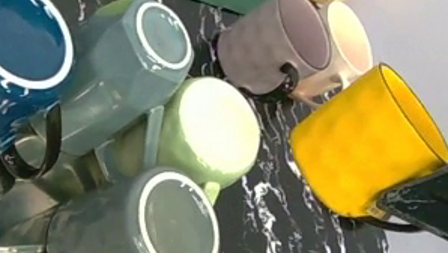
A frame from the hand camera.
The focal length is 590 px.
[request] I'm curious, is the yellow mug wider than 6.7 cm? (yes/no)
[reply] yes
[request] Is it left or right that the yellow mug needs to move in order to be horizontally centred in the image?
[reply] left
